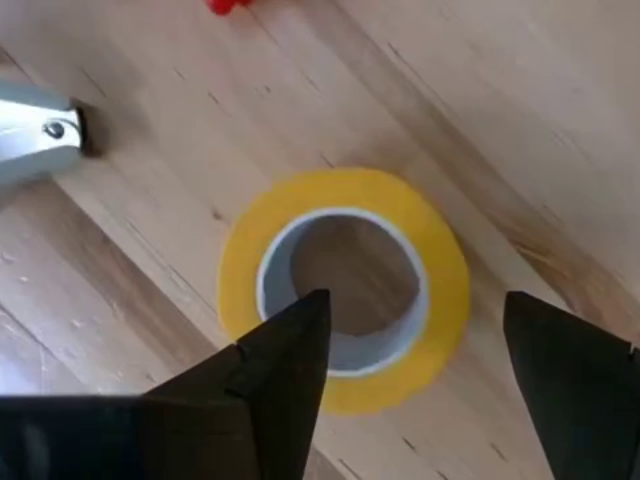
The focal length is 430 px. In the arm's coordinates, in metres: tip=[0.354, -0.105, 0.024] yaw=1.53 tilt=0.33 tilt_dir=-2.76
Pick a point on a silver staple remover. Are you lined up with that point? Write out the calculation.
Silver staple remover: at (7, 134)
Spot straight below the gripper: (421, 319)
Error right in the picture ≈ -0.113 m
Error up in the picture ≈ 0.049 m
Picture right, in the arm's axes = (cos(yaw), sin(yaw)) = (cos(1.53), sin(1.53)) = (0.041, 0.999)
Picture up, in the arm's axes = (-sin(yaw), cos(yaw)) = (-0.999, 0.041)
Move = error right · picture right + error up · picture up = -0.113 · (0.041, 0.999) + 0.049 · (-0.999, 0.041) = (-0.054, -0.111) m
Target = tip + move = (0.354, -0.105) + (-0.054, -0.111) = (0.300, -0.216) m
Distance to move = √((-0.054)² + (-0.111)²) = 0.123 m
Lined up (within 0.02 m)? 0.123 ≥ 0.02, so no
